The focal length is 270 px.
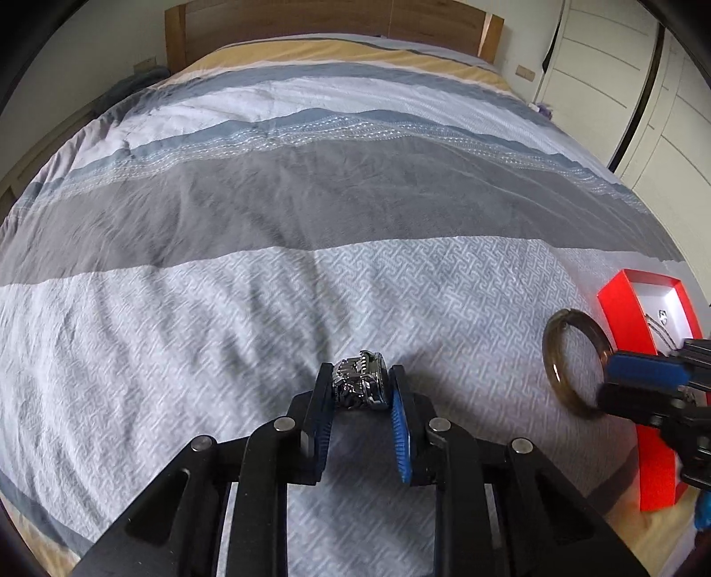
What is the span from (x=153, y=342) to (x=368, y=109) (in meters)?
0.38

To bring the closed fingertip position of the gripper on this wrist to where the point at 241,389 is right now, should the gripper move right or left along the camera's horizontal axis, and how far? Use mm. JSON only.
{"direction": "left", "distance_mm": 53}

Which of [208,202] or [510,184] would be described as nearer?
[208,202]

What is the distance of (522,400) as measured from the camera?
0.12 metres

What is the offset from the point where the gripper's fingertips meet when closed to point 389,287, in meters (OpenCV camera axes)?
(0.016, -0.043, 0.017)

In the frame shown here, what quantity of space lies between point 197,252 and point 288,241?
6.3 cm

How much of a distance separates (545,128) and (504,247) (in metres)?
0.81

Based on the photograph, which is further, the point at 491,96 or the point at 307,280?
the point at 491,96

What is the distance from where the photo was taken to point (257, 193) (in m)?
0.19

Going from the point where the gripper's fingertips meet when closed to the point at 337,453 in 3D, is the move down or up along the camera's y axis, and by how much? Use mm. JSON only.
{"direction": "down", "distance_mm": 27}

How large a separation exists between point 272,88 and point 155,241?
0.45 m

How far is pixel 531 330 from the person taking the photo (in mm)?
142

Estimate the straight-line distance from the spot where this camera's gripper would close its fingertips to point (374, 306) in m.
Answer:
0.04

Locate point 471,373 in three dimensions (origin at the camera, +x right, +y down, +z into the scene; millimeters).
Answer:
(54, 35, 124)

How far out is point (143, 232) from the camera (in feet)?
0.53

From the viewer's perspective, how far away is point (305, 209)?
0.18 meters

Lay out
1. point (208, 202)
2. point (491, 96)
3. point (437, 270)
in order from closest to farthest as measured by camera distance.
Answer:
point (437, 270)
point (208, 202)
point (491, 96)

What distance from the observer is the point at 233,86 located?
1.476 feet

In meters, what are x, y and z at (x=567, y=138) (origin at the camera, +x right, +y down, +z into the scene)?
(0.695, -0.551, 0.597)

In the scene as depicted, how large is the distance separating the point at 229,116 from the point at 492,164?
14.60 inches

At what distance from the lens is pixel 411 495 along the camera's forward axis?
0.09 m

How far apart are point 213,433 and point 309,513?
0.05 m

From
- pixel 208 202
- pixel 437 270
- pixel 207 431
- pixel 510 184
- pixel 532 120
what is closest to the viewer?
pixel 207 431

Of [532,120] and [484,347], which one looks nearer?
[484,347]

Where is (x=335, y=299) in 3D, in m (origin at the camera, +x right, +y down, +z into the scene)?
(-0.013, -0.001, 0.139)

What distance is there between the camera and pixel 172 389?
0.338ft

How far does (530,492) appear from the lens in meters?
0.05
